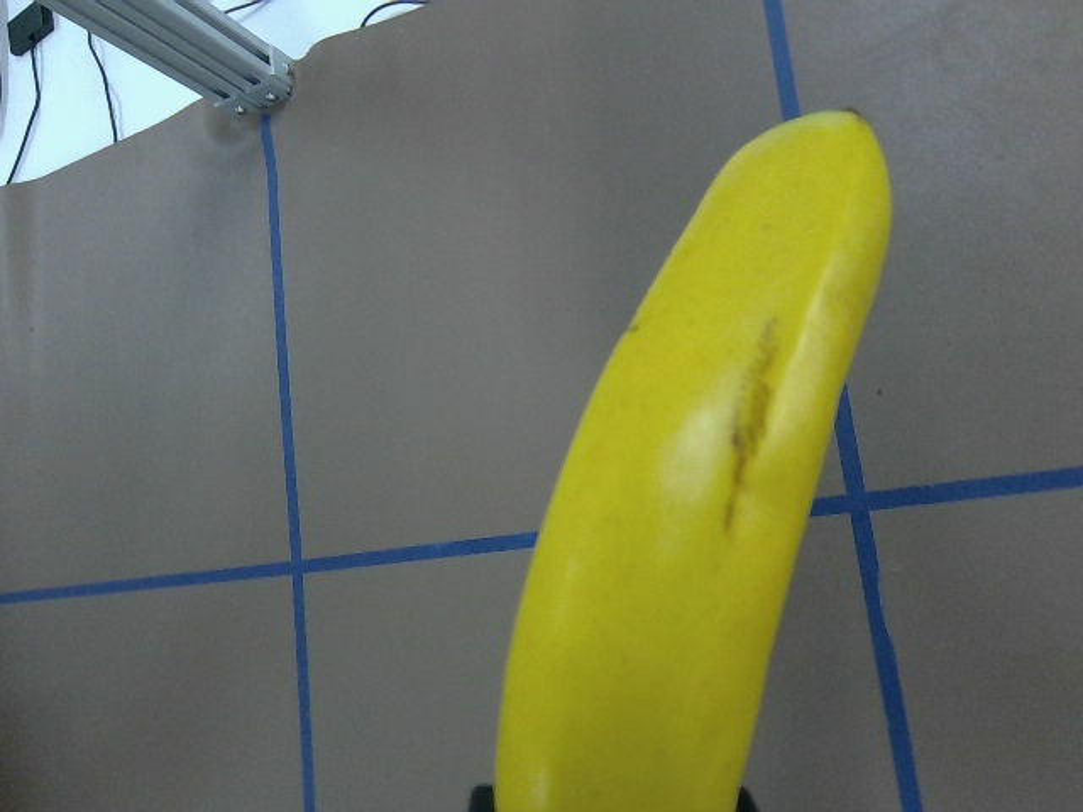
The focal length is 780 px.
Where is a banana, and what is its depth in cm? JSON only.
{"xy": [655, 587], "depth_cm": 11.6}
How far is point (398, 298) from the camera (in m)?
0.570
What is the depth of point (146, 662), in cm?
63.8
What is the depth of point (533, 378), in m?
0.517
